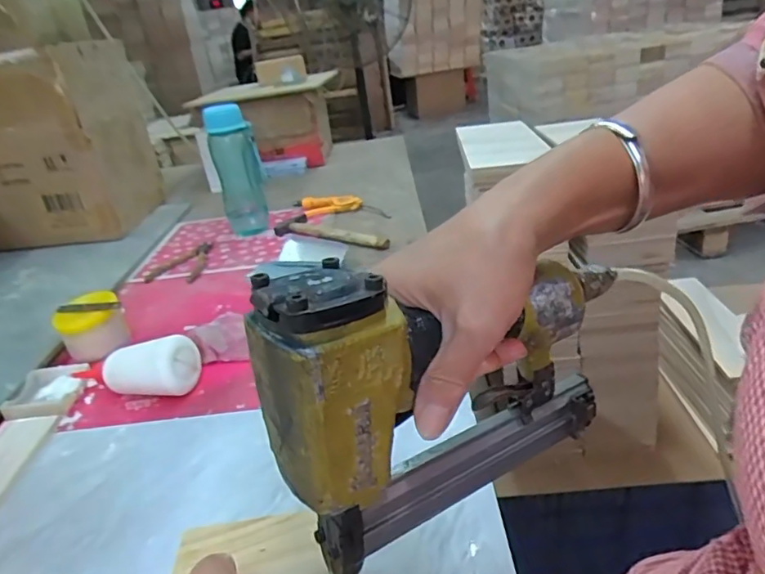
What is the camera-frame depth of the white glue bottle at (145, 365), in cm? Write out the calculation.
Edges: (73, 373), (201, 373)
True span parallel to the image plane ≈ 14.5 cm
Span in the image = 201 − 73 = 128 px
Focal length ≈ 530 px
Depth = focal length × true span ÷ span in the image = 530 × 14.5 ÷ 128 = 60.0 cm
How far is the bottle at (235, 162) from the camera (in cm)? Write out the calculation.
Edges: (221, 103), (255, 234)
True span parallel to the image plane ≈ 25.2 cm
Span in the image = √((255 − 221)² + (234 − 103)²) = 135 px
Depth = focal length × true span ÷ span in the image = 530 × 25.2 ÷ 135 = 98.9 cm
